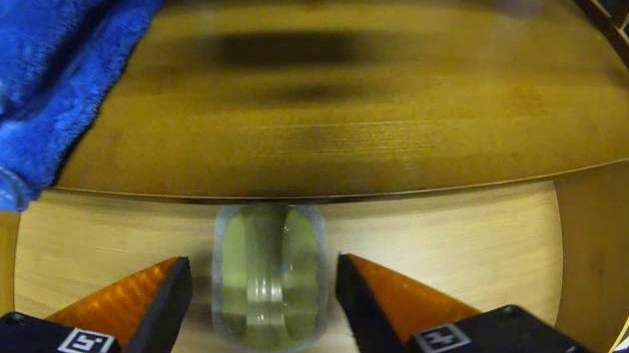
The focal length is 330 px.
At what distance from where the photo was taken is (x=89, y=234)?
8.52 inches

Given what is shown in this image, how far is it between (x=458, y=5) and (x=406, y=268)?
19.8 cm

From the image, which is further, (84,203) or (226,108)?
(84,203)

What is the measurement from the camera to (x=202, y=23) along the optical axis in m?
0.14

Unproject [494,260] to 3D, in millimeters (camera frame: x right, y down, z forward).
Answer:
(142, 80, 220)

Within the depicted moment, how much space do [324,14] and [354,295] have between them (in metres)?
0.15

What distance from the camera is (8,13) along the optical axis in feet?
0.24

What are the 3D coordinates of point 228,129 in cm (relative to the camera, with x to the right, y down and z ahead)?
(-3.3, -2.1, 12.1)

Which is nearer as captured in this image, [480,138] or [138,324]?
[138,324]

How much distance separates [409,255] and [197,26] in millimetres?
215

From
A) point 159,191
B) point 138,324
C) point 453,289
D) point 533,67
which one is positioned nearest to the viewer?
point 138,324

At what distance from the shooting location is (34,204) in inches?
8.58

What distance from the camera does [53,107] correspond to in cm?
9.9

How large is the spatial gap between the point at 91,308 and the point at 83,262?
16.6cm

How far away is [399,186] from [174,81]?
0.352ft

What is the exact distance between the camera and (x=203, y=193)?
111mm

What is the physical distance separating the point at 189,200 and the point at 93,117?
0.06 m

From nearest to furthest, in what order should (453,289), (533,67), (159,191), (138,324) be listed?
(138,324), (159,191), (533,67), (453,289)

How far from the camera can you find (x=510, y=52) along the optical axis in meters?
0.14

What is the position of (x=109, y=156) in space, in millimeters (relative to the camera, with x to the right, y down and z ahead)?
(-83, -7, 115)

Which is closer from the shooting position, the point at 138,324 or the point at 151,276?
the point at 138,324

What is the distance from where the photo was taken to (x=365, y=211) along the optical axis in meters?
0.23

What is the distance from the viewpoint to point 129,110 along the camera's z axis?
123mm
